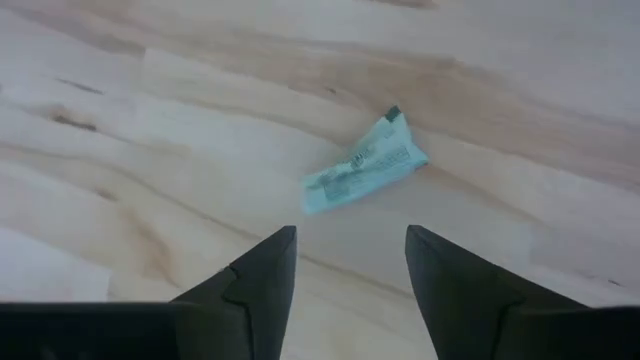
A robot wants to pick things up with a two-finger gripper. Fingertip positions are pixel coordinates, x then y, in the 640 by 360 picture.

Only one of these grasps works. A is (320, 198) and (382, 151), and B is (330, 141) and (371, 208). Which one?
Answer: B

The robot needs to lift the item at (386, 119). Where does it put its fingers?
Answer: [[292, 206], [427, 123]]

